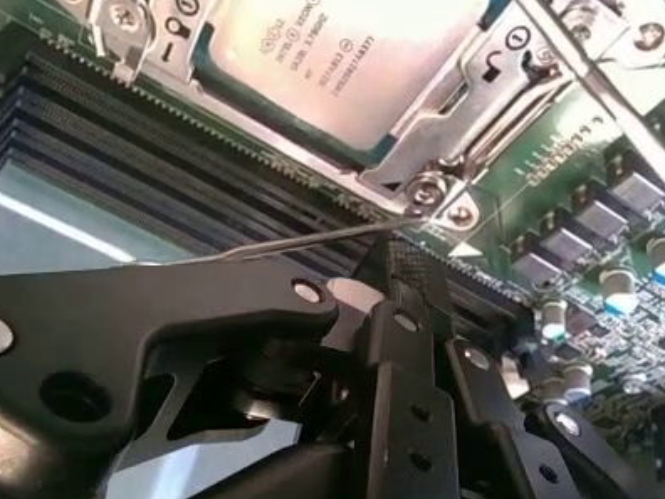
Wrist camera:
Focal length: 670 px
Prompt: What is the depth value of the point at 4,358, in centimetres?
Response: 7.0 centimetres.

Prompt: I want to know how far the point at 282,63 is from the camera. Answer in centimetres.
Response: 12.9 centimetres.

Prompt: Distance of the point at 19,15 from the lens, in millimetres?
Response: 143 millimetres.

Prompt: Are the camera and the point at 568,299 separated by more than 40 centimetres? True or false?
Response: False.

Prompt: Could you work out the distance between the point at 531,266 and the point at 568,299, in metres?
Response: 0.024 metres.

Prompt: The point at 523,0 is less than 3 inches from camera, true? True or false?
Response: False.

